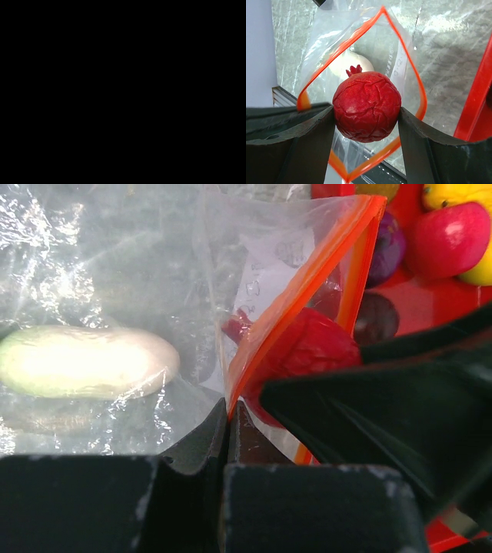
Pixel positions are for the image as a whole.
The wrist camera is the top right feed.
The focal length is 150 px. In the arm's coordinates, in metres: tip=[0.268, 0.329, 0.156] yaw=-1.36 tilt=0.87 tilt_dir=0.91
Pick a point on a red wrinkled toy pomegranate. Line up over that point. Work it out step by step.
Red wrinkled toy pomegranate: at (367, 105)
Going straight down, the gripper lands at: (366, 109)
Gap right in the picture ≈ 0.021 m
Gap up in the picture ≈ 0.016 m
Picture right, in the arm's axes = (cos(yaw), sin(yaw)) = (cos(-1.36), sin(-1.36)) = (0.209, -0.978)
Picture up, in the arm's axes = (-sin(yaw), cos(yaw)) = (0.978, 0.209)
Move = gap right × picture right + gap up × picture up = 0.021 × (0.209, -0.978) + 0.016 × (0.978, 0.209) = (0.020, -0.017) m
New position = tip + move = (0.268, 0.329) + (0.020, -0.017) = (0.288, 0.312) m
Length of the move = √(0.020² + (-0.017)²) = 0.026 m
Already lined up (within 0.02 m)? 0.026 ≥ 0.02, so no
